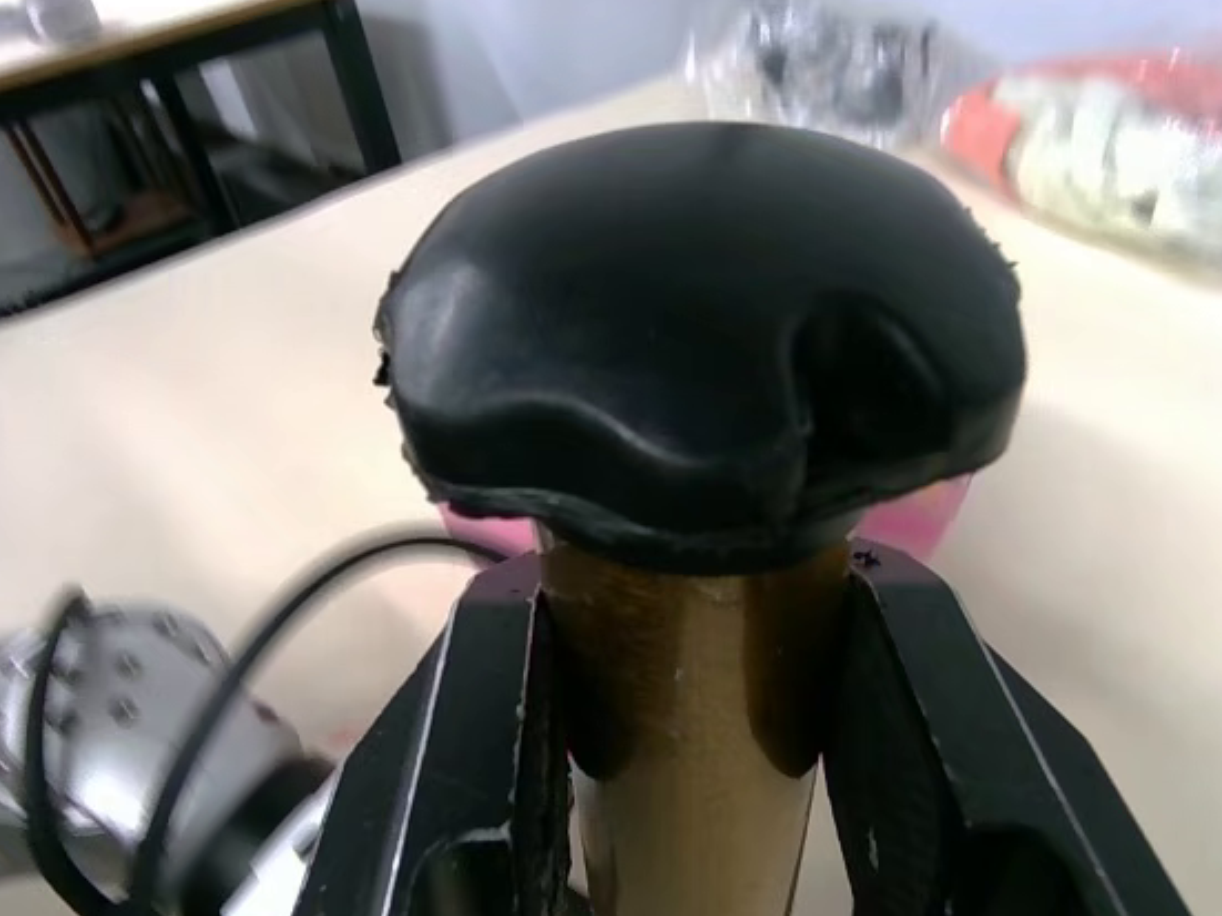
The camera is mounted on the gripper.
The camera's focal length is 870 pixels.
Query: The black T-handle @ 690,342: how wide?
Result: 4.7 cm
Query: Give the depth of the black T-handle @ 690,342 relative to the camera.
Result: 5.8 cm
